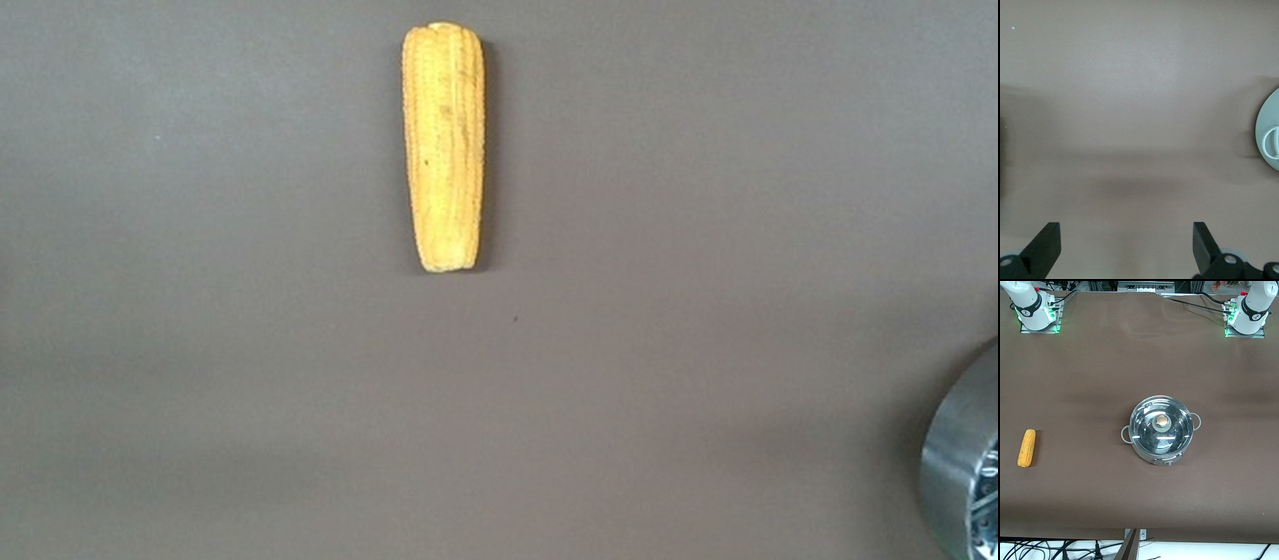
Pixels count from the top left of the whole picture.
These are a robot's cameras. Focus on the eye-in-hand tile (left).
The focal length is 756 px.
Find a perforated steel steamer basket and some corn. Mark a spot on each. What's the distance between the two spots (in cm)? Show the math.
Perforated steel steamer basket: at (963, 474), depth ≈ 50.5 cm
Corn: at (442, 147), depth ≈ 47.6 cm
Difference in the image plane ≈ 40.6 cm
Depth difference = 50.5 − 47.6 = 2.9 cm
Total distance = √(difference in the image plane² + depth difference²) = √(40.6² + 2.9²) = 40.7 cm
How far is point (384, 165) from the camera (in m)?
0.522
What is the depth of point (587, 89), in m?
0.508
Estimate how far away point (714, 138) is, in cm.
51.5
